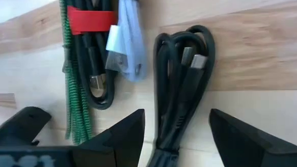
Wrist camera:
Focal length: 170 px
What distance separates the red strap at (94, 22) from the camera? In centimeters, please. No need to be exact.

11

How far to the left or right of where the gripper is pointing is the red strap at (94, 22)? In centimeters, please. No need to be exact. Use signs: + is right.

-6

